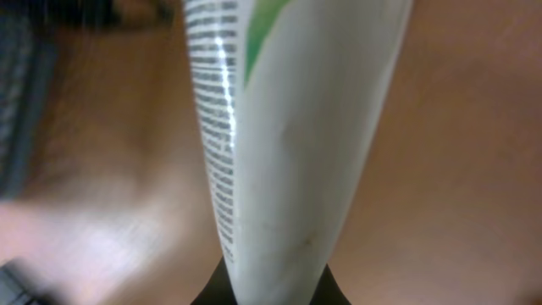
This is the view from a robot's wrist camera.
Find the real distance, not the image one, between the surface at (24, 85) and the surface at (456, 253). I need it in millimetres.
686 millimetres.
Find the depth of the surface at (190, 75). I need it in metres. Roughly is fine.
0.41 metres.
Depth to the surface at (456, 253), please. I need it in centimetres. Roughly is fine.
28 centimetres.
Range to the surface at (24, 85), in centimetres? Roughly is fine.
47 centimetres.
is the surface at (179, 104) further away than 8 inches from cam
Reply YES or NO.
YES.
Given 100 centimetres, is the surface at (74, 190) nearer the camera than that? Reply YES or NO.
YES.
